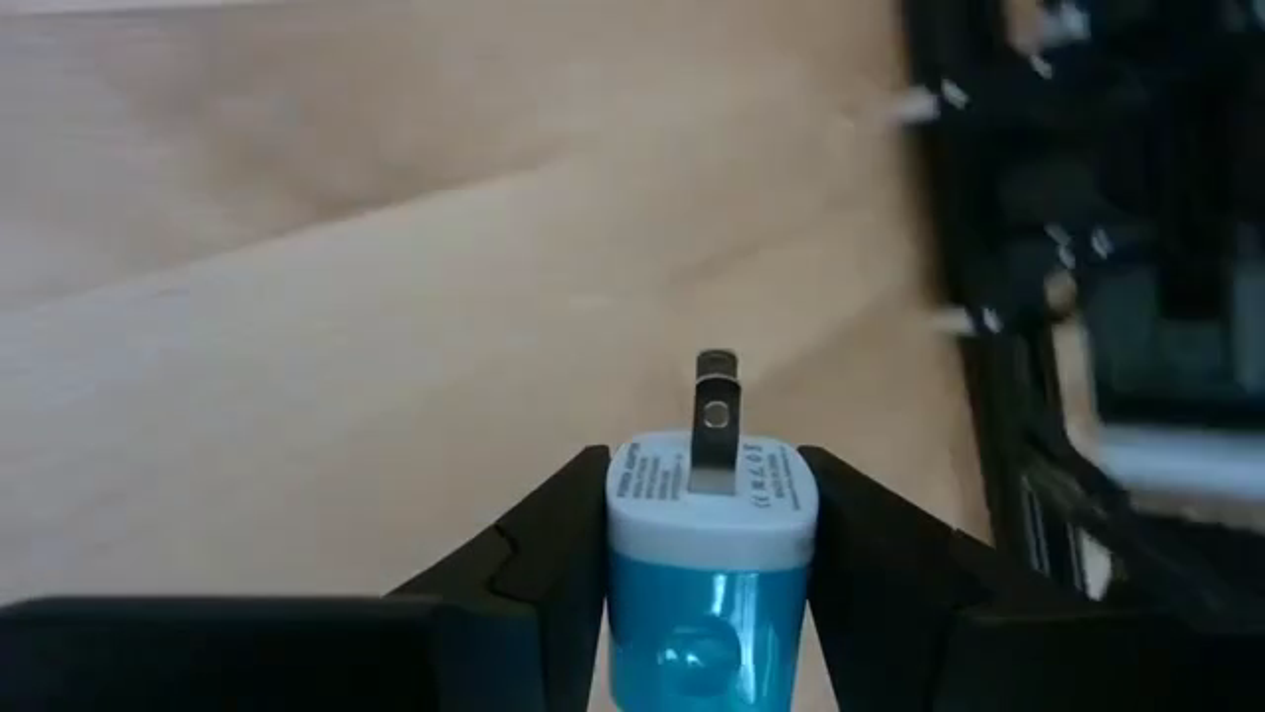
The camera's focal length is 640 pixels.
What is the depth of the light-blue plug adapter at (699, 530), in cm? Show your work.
Physical size ~ 2.6 cm
Endpoints: (607, 530), (815, 530)
Size in the image = 815 - 607 = 208 px
Depth = focal length * physical size / size in the image = 640 * 2.6 / 208 = 8.0 cm
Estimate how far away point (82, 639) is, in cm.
3.5
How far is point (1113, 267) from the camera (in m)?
0.285
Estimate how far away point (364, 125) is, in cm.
15.5
